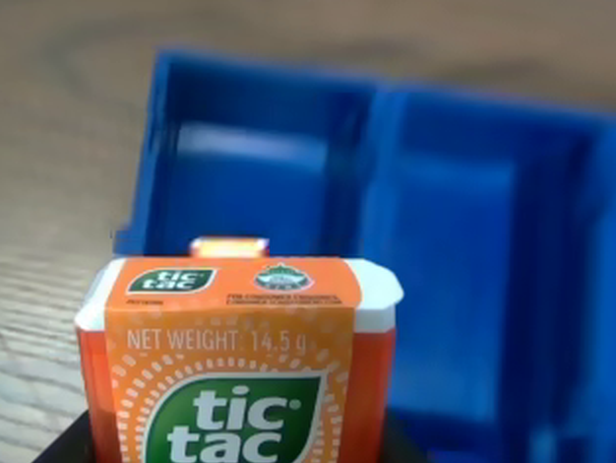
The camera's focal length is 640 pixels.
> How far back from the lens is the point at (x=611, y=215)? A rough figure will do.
Maybe 28 centimeters.
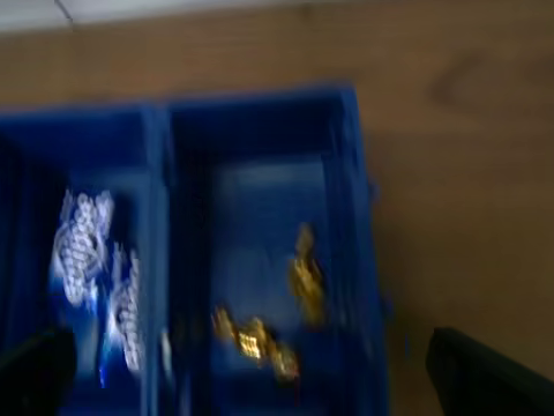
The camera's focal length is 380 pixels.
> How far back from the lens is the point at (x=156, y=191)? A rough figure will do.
Maybe 18 centimeters.
